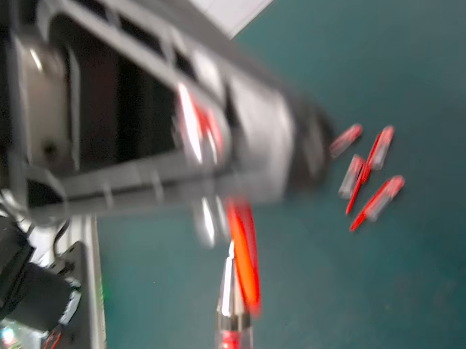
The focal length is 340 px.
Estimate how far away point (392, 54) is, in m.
0.342
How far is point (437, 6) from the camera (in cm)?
34.5
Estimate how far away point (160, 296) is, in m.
0.340
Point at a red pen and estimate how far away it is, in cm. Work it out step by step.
Location: (389, 190)
Endpoints: (356, 229), (401, 176)
Apparent size = √((401 - 356)² + (229 - 176)²) = 70 px
Actual size ≈ 5.2 cm
Distance from the camera = focal length × actual size / apparent size = 340 × 5.2 / 70 = 25.3 cm
